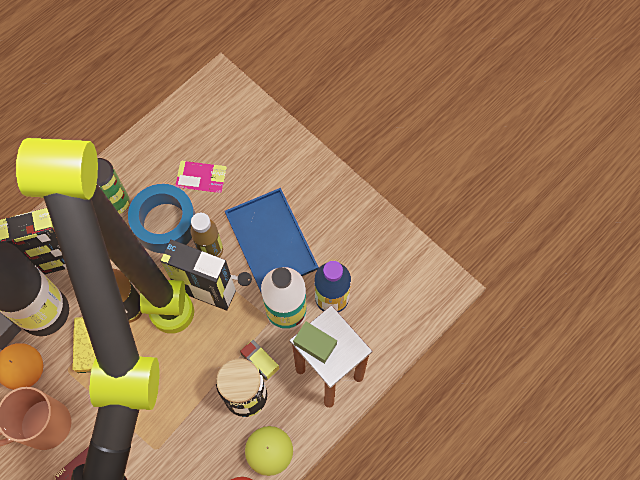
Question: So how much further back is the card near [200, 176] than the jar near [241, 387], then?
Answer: around 0.27 m

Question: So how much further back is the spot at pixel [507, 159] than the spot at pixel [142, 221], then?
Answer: around 1.02 m

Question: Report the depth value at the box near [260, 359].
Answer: around 1.40 m

